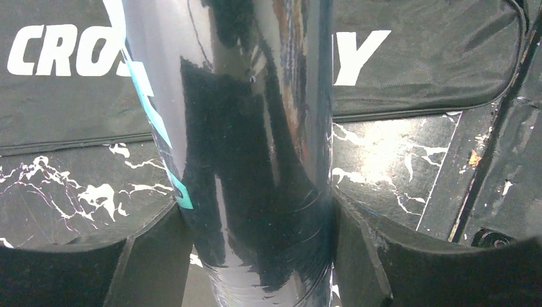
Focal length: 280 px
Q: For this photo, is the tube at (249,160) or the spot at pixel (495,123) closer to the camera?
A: the tube at (249,160)
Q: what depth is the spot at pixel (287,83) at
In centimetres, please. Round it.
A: approx. 7 cm
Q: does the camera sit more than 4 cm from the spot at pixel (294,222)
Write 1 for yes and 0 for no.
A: 1
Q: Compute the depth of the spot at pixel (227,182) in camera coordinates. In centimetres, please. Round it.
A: approx. 8 cm
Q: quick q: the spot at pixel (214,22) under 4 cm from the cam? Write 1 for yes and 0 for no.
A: 0
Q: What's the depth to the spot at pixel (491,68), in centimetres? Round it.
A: approx. 21 cm
